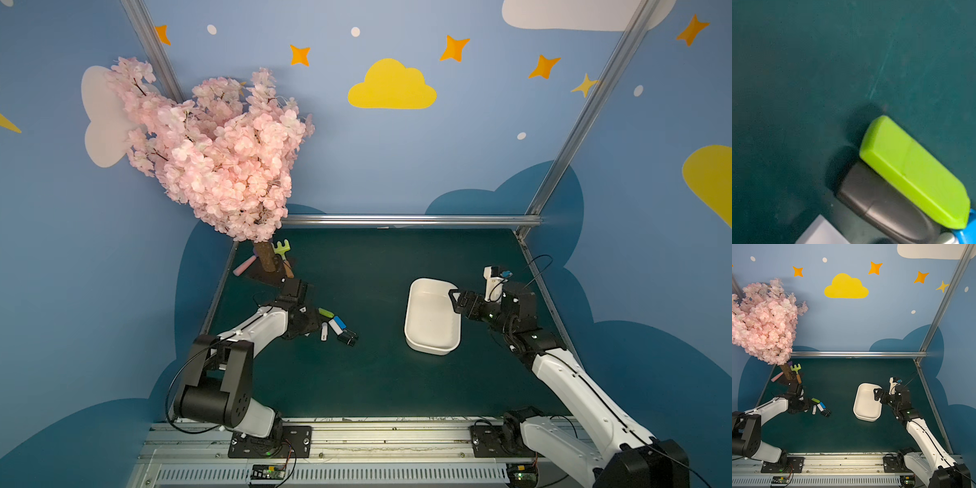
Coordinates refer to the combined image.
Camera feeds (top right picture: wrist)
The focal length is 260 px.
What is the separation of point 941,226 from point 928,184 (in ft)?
0.088

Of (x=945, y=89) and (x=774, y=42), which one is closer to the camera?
(x=774, y=42)

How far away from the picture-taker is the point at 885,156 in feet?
0.336

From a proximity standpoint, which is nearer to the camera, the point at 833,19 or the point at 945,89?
the point at 833,19

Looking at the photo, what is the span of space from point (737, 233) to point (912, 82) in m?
0.094

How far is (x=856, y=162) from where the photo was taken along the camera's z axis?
10.7cm

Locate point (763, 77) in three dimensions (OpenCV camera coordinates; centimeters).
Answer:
(-3.5, -1.6, 9.5)

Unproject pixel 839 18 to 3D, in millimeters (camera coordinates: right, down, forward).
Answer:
(-7, -38, 106)

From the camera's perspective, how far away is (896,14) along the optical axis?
4.57 inches

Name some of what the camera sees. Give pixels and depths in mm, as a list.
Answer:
- lime-green drive (915,171): 109 mm

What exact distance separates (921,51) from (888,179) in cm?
5.3

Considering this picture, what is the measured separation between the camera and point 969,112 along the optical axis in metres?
0.133

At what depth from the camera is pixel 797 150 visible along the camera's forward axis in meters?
0.102

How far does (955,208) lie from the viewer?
0.117 m

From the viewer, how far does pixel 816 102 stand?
0.341 feet

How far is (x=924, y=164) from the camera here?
0.112m
